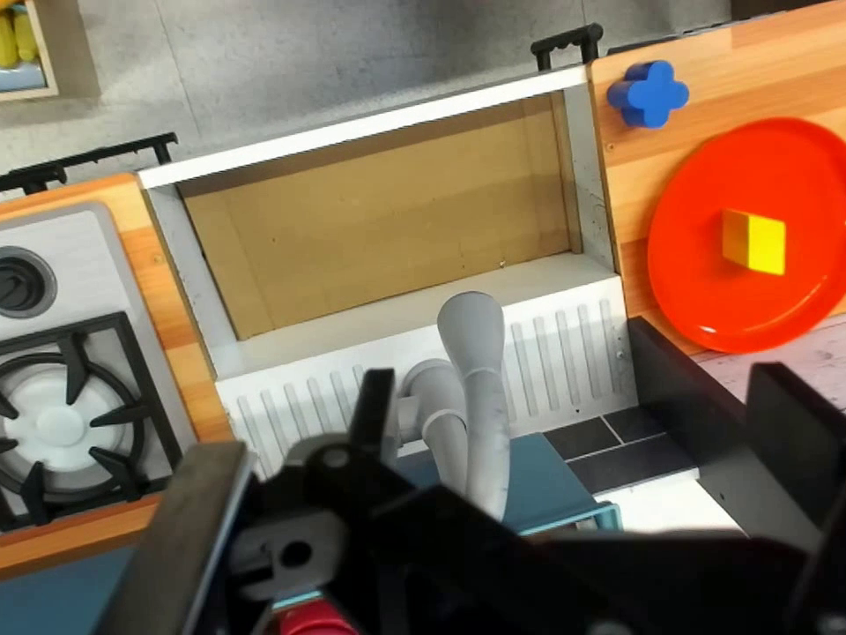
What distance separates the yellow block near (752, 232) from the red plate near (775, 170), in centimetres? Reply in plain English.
The Euclidean distance from the yellow block near (752, 232) to the red plate near (775, 170) measures 6.2 cm.

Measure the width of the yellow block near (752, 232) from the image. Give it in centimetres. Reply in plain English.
The real-world width of the yellow block near (752, 232) is close to 4.5 cm.

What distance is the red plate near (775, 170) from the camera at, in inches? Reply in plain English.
From where the picture was taken, the red plate near (775, 170) is about 18.9 in away.

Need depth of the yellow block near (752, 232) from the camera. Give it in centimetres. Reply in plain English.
From where the picture was taken, the yellow block near (752, 232) is about 45.5 cm away.

